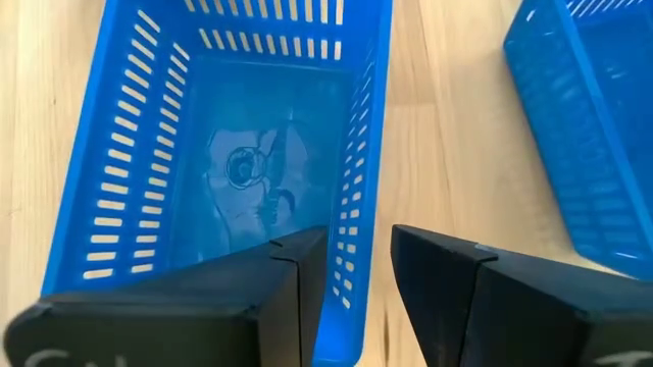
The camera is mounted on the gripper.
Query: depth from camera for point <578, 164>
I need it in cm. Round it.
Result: 16 centimetres.
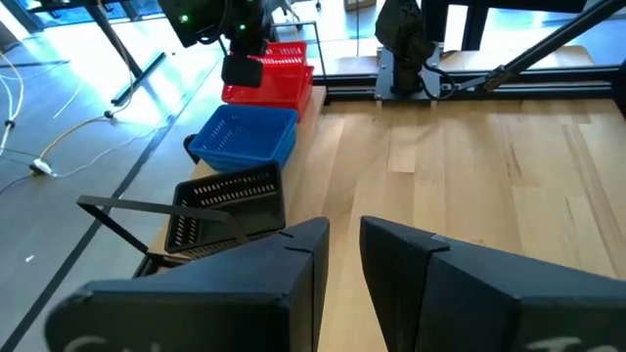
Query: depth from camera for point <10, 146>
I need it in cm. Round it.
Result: 234 centimetres.
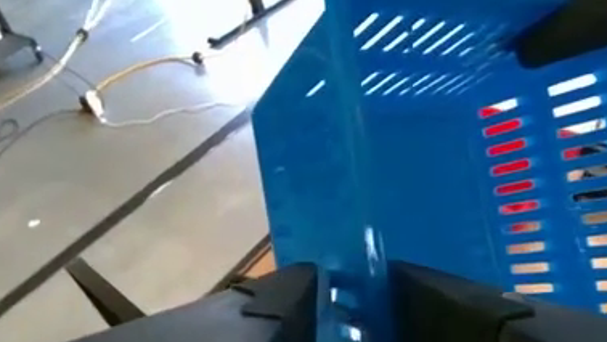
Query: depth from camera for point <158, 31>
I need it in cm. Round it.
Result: 292 centimetres.
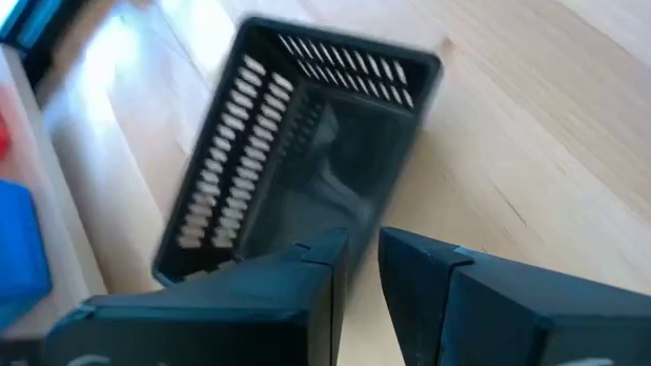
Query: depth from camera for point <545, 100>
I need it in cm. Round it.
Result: 16 centimetres.
